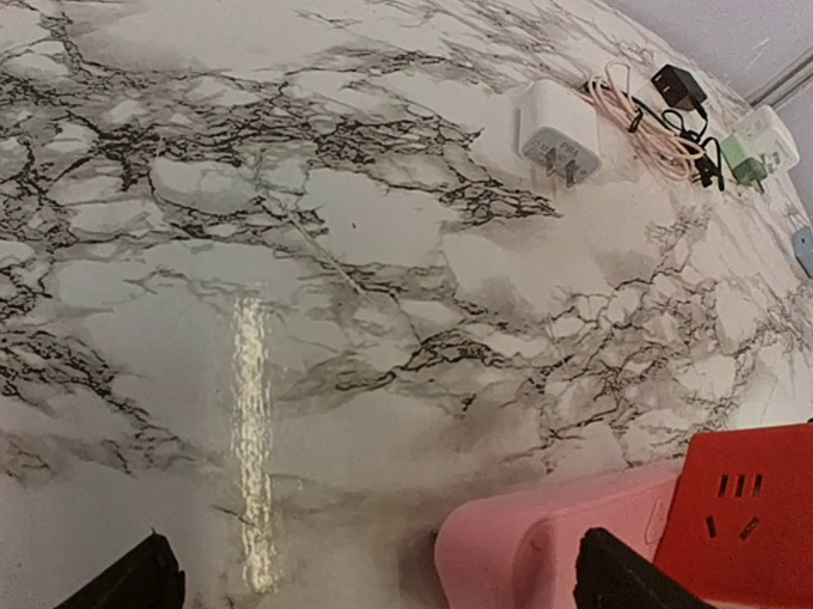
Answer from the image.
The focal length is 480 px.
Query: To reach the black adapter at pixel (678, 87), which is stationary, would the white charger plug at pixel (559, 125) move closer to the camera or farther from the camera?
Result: farther
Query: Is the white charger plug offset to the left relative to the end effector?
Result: No.
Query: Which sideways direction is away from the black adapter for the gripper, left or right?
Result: left
